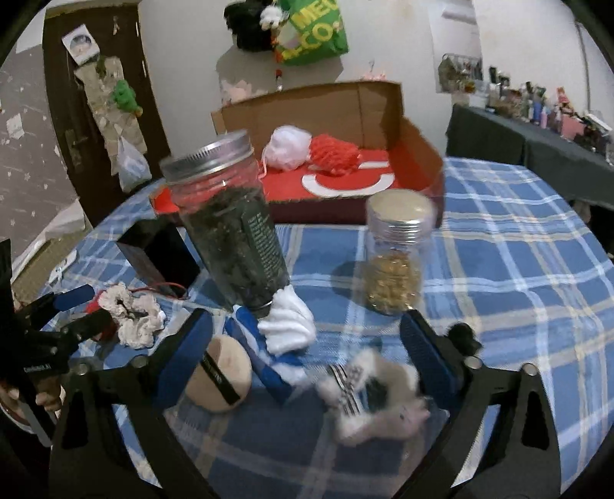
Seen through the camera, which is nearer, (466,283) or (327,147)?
(466,283)

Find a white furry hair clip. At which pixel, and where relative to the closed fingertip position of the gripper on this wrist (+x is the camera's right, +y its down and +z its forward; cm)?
[374, 399], offset (3.6, 4.7, -2.6)

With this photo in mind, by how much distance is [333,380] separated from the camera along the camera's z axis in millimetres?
120

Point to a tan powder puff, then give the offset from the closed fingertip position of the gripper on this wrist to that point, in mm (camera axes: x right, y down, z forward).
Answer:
(219,378), offset (-54, 47, -6)

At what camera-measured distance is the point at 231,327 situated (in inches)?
6.17

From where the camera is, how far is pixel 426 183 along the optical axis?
23.1 centimetres

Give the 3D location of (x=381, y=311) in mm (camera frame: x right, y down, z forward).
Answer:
(54, 48, 158)

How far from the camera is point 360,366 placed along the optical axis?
12.1cm

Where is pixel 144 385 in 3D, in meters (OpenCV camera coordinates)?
(-0.050, 0.044, 0.051)

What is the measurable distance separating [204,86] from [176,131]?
16.26 inches

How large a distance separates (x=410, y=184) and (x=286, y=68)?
1.142 meters

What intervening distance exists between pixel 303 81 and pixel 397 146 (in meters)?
0.958

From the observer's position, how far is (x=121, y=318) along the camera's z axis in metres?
0.163

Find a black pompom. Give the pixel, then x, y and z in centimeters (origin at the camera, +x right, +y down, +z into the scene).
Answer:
(462, 340), at (8.4, 5.1, 9.8)

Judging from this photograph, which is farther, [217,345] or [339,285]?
[339,285]

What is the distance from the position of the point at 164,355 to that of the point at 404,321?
0.330 ft

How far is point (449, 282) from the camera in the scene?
0.164 m

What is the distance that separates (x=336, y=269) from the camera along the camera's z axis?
200mm

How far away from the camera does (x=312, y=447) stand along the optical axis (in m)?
0.094

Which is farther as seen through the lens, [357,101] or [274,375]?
[357,101]
